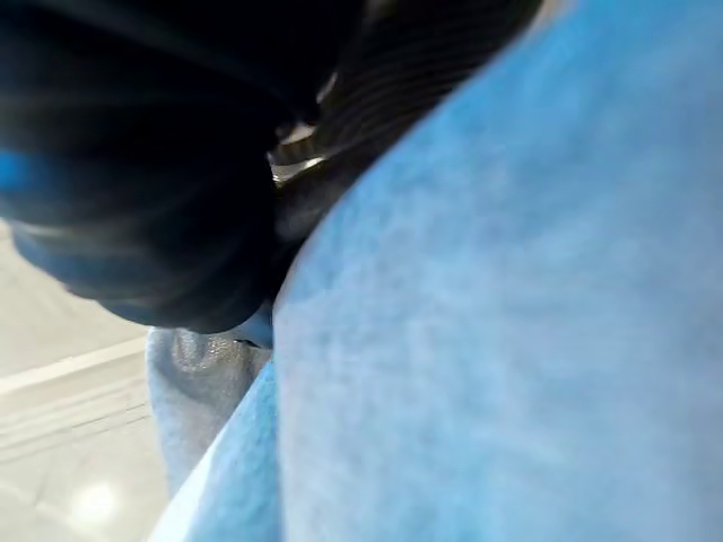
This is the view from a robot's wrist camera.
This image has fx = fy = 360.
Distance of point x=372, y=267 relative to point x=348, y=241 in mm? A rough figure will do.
8
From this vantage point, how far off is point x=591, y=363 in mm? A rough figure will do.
43
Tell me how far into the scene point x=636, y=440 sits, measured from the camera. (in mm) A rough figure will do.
39
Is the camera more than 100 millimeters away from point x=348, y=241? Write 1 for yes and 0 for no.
0
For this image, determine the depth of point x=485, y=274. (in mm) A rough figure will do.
52
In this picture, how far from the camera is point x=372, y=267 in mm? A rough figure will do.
67
